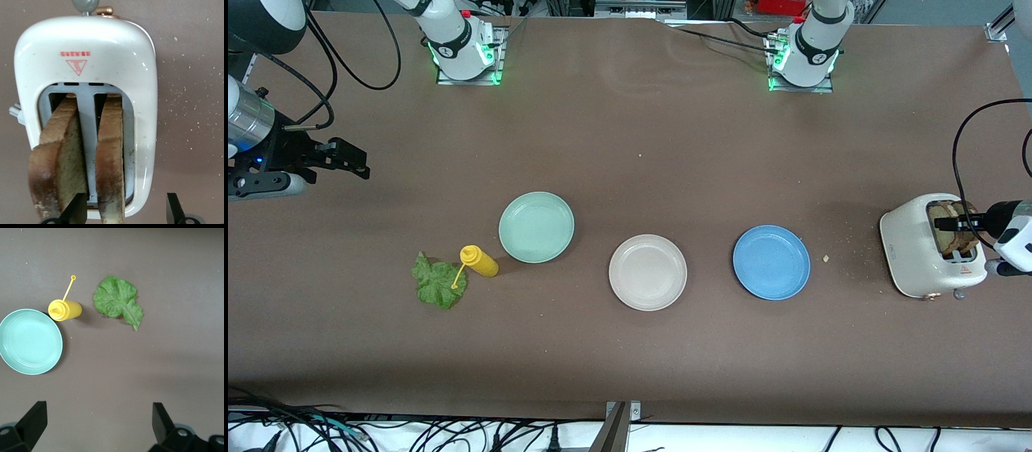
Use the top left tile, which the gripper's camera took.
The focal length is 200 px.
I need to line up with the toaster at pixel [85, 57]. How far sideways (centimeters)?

Something like 3 cm to the left.

